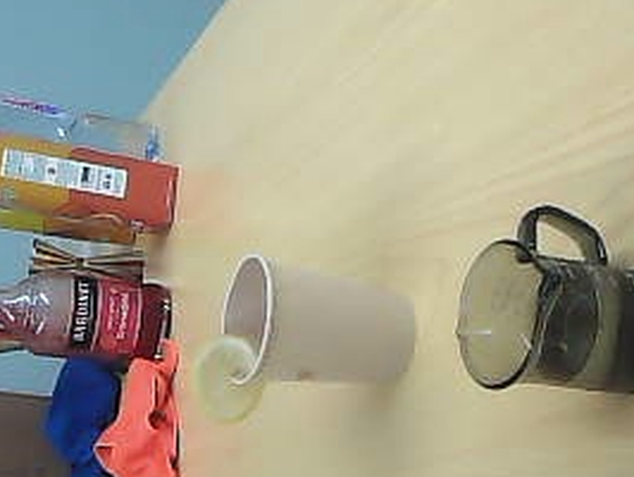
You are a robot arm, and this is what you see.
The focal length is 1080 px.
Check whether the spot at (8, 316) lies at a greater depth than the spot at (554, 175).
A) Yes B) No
A
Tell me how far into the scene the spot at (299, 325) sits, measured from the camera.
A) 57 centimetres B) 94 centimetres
A
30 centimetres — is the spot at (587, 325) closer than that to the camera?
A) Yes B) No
B
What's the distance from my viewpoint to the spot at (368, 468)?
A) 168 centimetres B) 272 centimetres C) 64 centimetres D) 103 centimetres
C
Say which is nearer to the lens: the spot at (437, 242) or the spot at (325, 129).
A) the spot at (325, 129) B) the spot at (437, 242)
B
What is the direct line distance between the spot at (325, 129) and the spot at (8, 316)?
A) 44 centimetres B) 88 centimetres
A
